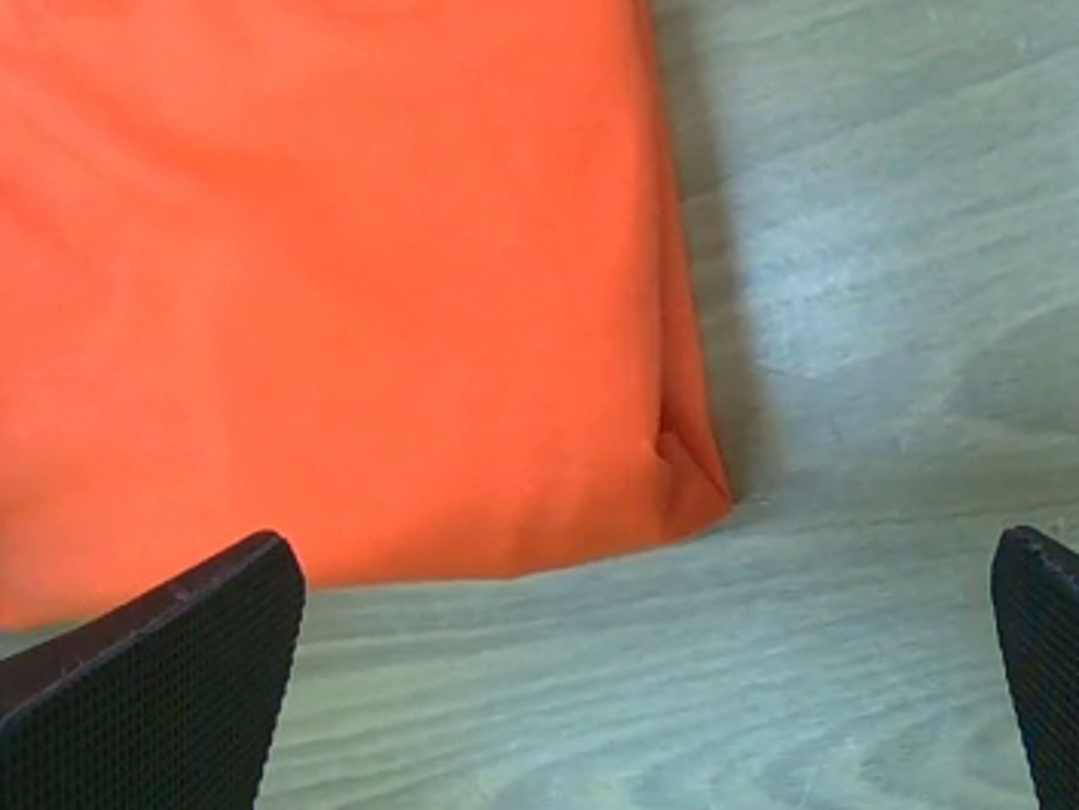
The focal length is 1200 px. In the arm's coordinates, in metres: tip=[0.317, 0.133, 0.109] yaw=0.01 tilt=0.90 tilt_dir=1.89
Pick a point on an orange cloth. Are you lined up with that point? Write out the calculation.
Orange cloth: at (233, 74)
Going straight down, the gripper lands at: (826, 489)
Error right in the image ≈ -0.123 m
Error up in the image ≈ 0.088 m
Image right, in the arm's axes = (cos(yaw), sin(yaw)) = (cos(0.01), sin(0.01)) = (1.000, 0.010)
Image up, in the arm's axes = (-sin(yaw), cos(yaw)) = (-0.010, 1.000)
Move = error right × image right + error up × image up = -0.123 × (1.000, 0.010) + 0.088 × (-0.010, 1.000) = (-0.124, 0.087) m
Target = tip + move = (0.317, 0.133) + (-0.124, 0.087) = (0.193, 0.220) m
Length of the move = √((-0.124)² + 0.087²) = 0.151 m
Lined up (within 0.02 m)? 0.151 ≥ 0.02, so no
